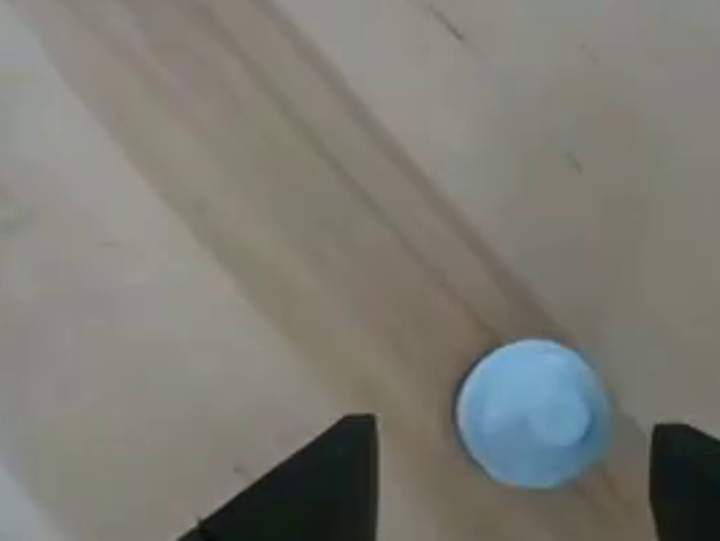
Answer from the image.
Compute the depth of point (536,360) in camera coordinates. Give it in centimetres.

About 9.5 cm from the camera.

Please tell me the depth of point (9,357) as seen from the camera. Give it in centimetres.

Close to 13.8 cm.

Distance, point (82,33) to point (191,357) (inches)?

~2.1 in

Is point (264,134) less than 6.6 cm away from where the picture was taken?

nope

